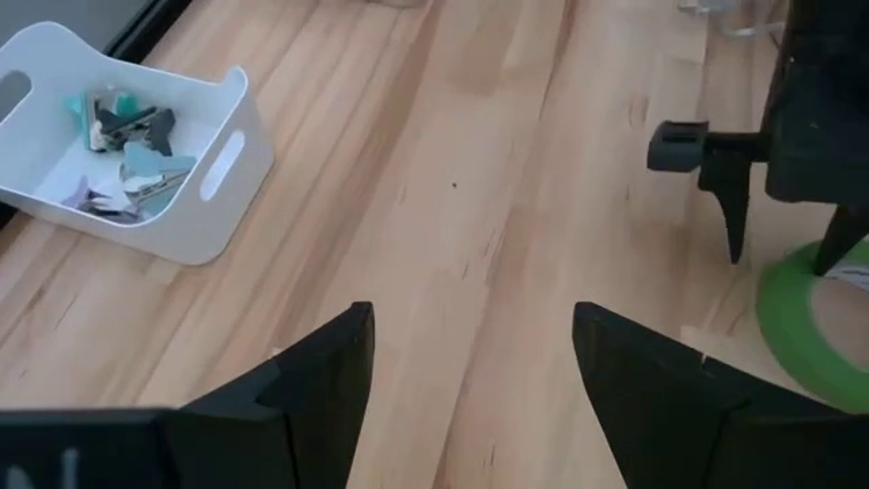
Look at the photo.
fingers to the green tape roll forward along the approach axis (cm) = 14
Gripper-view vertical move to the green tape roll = down
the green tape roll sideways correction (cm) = right: 23
